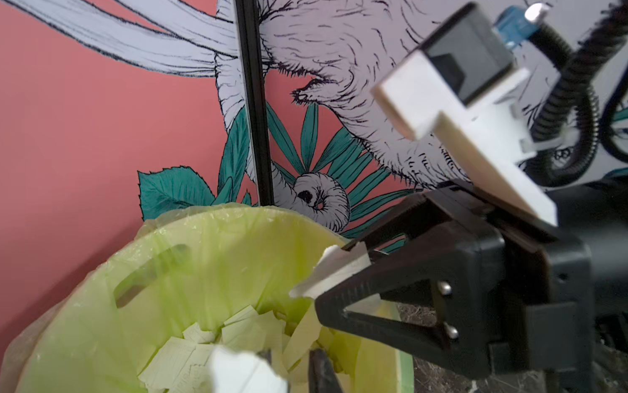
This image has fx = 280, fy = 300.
Prompt: How far is point x=458, y=322 away from point x=329, y=292, in cm?
Response: 5.8 centimeters

Prompt: How far is point x=206, y=197 away from point x=277, y=27, in cm?
Response: 34.3 centimeters

Prompt: How far is point x=414, y=202 away from point x=531, y=141, in cm?
Response: 5.9 centimeters

